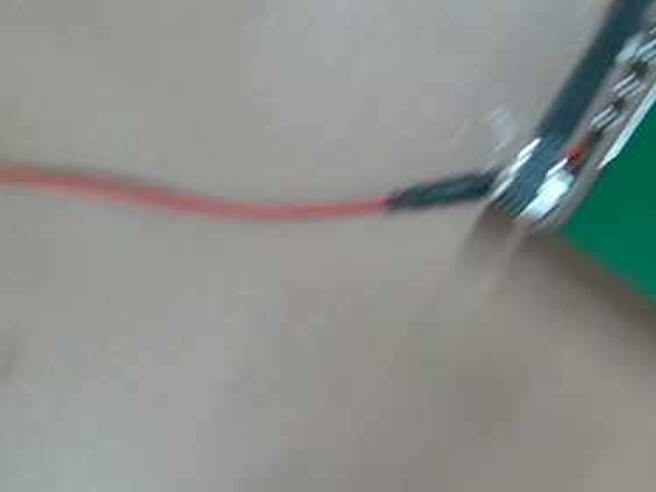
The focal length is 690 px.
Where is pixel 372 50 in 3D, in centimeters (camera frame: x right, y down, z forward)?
(2.1, -8.6, 31.3)

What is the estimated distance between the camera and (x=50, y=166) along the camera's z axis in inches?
13.02

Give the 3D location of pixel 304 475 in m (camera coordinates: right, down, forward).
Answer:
(-0.012, 0.113, 0.333)

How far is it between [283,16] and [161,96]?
0.06 m

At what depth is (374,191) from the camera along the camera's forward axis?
0.32 m

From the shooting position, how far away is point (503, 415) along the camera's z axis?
32.1 cm

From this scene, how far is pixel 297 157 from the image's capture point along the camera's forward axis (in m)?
0.32

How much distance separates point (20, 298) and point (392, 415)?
18.2cm

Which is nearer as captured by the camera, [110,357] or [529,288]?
[529,288]

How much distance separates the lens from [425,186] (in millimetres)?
314

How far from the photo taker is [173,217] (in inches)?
12.90

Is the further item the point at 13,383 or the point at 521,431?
the point at 13,383

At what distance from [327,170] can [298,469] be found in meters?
0.15

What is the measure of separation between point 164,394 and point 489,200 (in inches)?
7.07

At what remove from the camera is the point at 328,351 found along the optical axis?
32.7cm

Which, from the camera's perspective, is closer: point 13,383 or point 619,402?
point 619,402

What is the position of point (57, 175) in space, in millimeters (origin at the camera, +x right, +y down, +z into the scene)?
(-120, -30, 331)

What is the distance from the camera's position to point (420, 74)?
31.1cm

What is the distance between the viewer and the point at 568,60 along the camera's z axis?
304mm

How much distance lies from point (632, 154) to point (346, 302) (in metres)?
0.14

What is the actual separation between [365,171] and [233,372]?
11.4 cm
